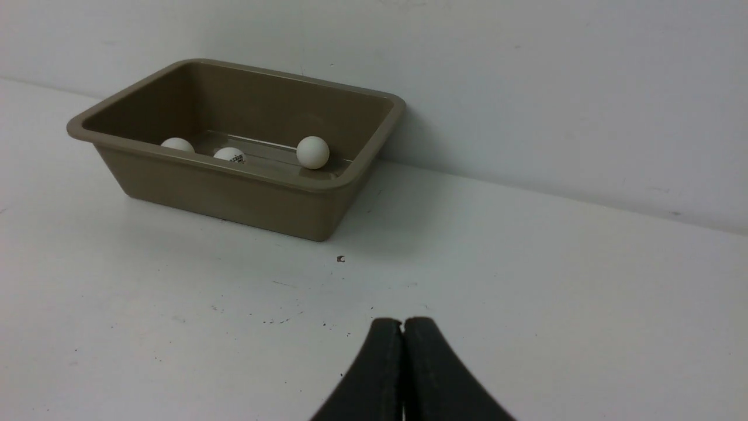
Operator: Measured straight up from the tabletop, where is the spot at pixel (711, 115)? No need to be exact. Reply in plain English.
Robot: Its height is 13 cm.
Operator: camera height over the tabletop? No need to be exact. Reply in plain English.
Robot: The camera is at 35 cm.
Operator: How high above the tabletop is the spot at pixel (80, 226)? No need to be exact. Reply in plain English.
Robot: It's 0 cm up.
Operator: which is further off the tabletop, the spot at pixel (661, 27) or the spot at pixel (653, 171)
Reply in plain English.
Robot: The spot at pixel (661, 27) is higher.
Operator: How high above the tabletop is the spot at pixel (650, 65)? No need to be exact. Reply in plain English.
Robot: Its height is 17 cm.
